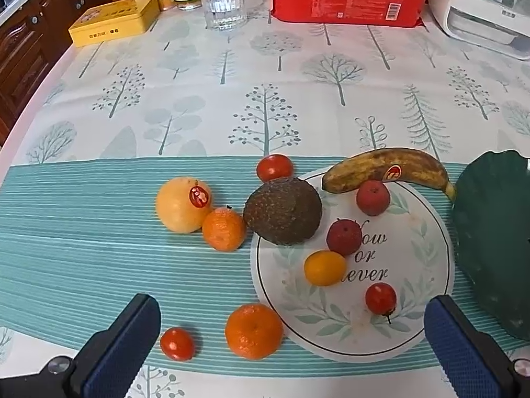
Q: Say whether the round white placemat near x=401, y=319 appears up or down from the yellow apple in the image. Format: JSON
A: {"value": "down"}
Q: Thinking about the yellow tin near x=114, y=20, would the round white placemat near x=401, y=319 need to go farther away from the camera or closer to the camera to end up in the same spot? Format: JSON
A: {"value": "farther"}
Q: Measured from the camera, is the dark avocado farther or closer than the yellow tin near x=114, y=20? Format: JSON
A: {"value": "closer"}
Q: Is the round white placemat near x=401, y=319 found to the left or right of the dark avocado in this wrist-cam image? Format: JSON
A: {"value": "right"}
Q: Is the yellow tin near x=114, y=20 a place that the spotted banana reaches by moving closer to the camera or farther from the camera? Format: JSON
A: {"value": "farther"}
